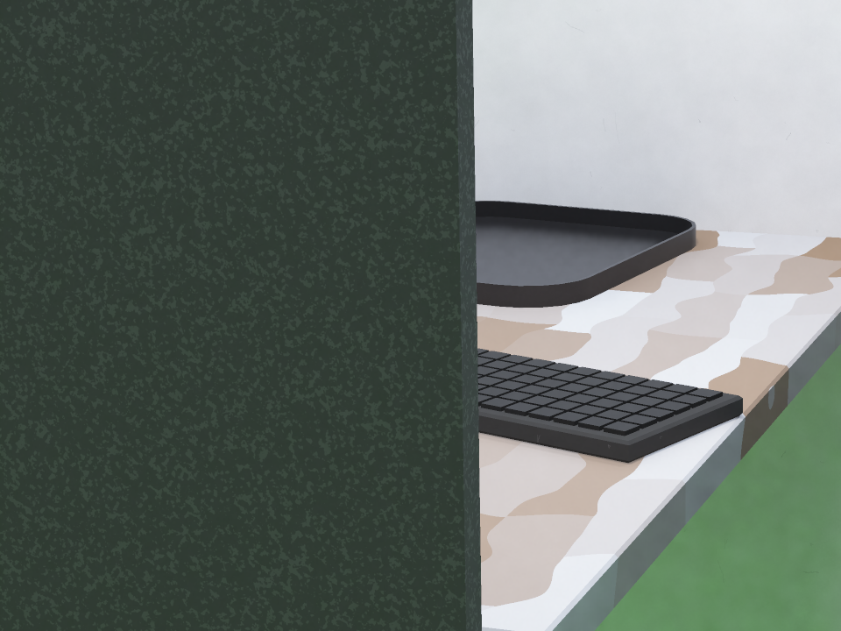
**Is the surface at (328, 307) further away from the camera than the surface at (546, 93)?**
no

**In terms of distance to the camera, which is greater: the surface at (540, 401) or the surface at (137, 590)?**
the surface at (540, 401)

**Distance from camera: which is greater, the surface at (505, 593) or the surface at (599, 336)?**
the surface at (599, 336)

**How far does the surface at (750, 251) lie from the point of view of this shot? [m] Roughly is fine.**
2.1 m

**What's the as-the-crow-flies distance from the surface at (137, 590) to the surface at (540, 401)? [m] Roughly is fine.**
0.5 m

